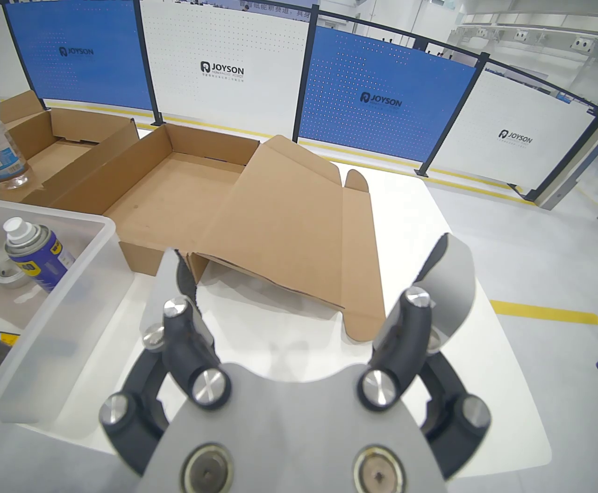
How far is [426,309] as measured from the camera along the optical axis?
0.075 meters

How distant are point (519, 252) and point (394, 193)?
6.301ft

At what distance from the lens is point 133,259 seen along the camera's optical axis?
27.6 cm

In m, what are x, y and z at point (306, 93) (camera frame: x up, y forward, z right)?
(1.349, 2.067, 0.075)

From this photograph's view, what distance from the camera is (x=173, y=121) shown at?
7.806ft

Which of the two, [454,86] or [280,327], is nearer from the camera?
[280,327]

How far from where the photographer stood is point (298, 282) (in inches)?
11.20

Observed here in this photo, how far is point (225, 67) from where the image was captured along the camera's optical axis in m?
1.971

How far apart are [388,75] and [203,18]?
5.328ft

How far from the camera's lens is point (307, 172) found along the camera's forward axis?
0.475 meters

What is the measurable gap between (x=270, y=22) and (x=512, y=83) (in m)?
2.096

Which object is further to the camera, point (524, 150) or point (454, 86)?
point (524, 150)

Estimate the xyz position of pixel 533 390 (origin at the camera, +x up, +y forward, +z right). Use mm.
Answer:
(-743, 963, 1133)

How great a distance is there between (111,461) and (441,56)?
2.745 metres

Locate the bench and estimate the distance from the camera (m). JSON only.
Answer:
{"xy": [407, 209], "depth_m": 0.500}

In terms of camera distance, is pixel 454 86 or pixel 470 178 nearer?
pixel 454 86

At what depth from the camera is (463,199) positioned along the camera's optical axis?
2124mm

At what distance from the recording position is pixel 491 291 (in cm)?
136.3
